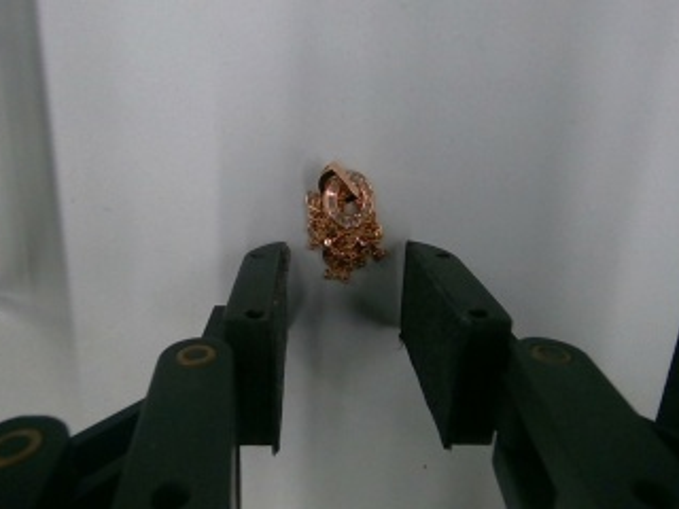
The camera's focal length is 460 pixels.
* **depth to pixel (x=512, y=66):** 9.8 centimetres
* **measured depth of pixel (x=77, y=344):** 10.4 centimetres
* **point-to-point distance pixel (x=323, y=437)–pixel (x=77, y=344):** 6.4 centimetres
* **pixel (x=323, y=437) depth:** 11.6 centimetres
